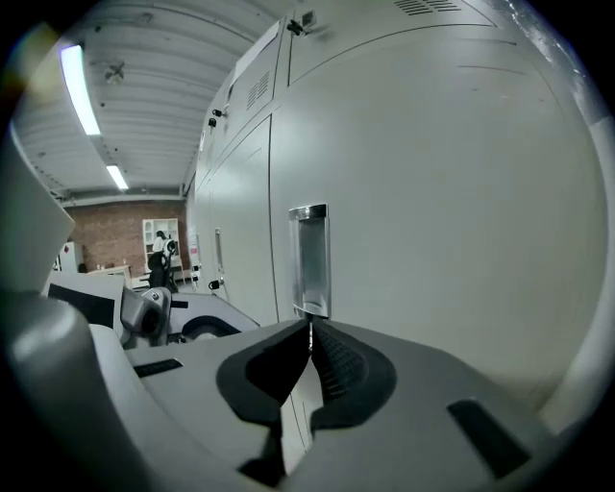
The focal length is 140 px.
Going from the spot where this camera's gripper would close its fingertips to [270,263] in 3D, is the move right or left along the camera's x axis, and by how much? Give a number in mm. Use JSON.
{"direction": "left", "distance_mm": 47}

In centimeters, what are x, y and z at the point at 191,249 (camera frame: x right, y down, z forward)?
(-131.0, 1.2, 132.8)

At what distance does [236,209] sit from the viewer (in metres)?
0.23

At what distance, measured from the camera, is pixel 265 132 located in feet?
0.55

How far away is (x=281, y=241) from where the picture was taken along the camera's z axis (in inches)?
6.59

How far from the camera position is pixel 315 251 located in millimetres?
137

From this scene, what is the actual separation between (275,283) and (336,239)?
0.11 meters

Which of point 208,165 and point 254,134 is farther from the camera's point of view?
point 208,165

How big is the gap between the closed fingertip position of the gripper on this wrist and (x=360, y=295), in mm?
50

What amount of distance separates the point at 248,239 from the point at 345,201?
166 mm

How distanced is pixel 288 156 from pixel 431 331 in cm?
20.9

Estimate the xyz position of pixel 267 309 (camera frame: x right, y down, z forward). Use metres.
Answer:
(-0.067, 0.094, 0.207)

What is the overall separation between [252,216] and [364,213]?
163 millimetres

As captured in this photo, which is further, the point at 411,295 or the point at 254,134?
the point at 254,134

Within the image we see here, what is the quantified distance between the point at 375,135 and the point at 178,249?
17.267 feet

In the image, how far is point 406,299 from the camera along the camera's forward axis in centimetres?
9.0

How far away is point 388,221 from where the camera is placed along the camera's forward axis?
0.09m

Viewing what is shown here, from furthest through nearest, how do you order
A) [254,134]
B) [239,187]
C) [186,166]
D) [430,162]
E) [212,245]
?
[186,166] > [212,245] > [239,187] > [254,134] > [430,162]

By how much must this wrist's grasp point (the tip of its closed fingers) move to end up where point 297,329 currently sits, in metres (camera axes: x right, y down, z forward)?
(-0.003, 0.003, -0.013)

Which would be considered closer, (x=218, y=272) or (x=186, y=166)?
(x=218, y=272)

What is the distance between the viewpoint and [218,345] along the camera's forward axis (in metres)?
0.06

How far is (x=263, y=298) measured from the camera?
8.24 inches

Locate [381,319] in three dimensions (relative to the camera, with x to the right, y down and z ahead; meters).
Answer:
(0.056, 0.057, 0.103)

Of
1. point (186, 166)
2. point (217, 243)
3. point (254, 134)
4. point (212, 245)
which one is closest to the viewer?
point (254, 134)

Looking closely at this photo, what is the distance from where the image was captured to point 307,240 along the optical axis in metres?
0.14

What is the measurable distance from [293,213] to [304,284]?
0.250ft

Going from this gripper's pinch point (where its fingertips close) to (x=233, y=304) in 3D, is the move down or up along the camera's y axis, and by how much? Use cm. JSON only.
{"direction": "down", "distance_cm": 7.9}
